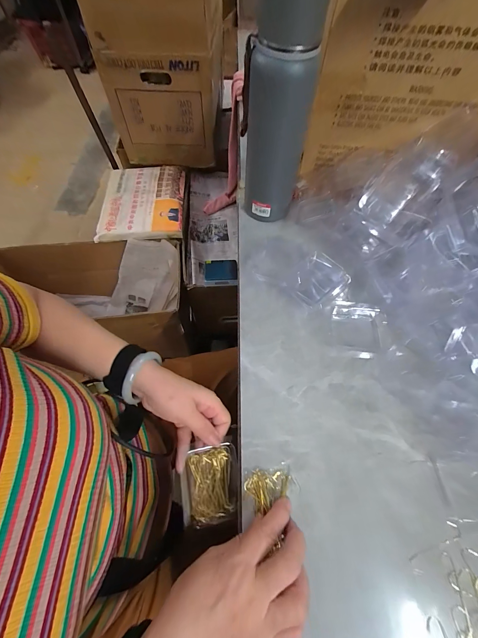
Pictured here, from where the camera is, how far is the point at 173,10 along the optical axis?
2.388 ft

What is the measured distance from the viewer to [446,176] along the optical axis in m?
0.378

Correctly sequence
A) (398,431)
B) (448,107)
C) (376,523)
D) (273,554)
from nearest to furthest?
(273,554), (376,523), (398,431), (448,107)

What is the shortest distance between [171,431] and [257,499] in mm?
200

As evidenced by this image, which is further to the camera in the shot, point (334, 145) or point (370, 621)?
point (334, 145)

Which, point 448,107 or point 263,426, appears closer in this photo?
point 263,426

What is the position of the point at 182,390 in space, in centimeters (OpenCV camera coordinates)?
(-6.6, 8.4, 31.1)

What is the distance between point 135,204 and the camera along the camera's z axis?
0.907 meters

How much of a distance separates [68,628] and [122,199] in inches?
39.44

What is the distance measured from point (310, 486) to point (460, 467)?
171 millimetres

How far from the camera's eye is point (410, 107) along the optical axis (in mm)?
377

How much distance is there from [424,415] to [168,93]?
1054 millimetres

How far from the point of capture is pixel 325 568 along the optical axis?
25.5 cm

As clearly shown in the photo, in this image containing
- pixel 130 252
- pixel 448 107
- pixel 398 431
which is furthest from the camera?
pixel 130 252

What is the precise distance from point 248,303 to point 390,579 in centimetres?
33.2

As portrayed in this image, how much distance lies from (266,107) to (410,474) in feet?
1.561

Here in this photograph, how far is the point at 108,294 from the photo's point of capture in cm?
112.5

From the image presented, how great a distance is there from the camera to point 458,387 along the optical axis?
324mm

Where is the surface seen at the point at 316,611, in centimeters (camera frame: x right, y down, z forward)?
(7.1, 26.8, 24.1)

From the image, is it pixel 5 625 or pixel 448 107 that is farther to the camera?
pixel 448 107

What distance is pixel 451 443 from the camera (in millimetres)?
303

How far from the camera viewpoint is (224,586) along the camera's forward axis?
0.693 feet

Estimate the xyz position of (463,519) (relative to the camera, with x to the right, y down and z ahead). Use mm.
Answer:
(233, 208, 273)
